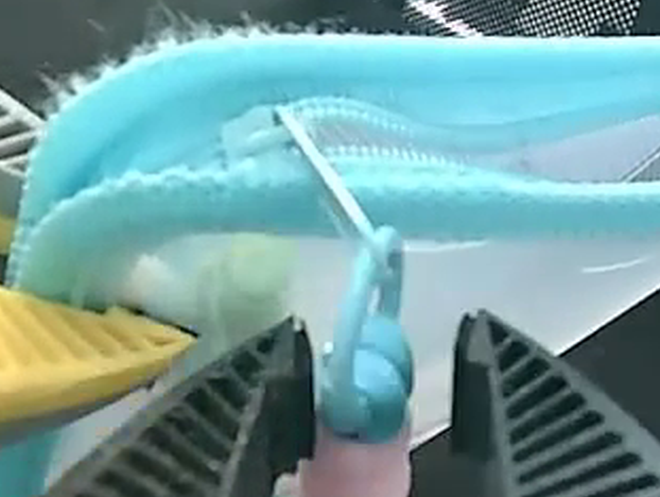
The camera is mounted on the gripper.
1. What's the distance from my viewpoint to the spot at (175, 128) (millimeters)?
That's 132 mm.
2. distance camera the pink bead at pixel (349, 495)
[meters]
0.140 m or so.
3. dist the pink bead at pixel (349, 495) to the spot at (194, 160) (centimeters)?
It's about 5.2 cm.
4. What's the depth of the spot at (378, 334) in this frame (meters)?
Estimated at 0.130 m.
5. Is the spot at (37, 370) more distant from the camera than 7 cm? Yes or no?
yes
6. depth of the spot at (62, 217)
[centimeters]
13.0 cm or so.
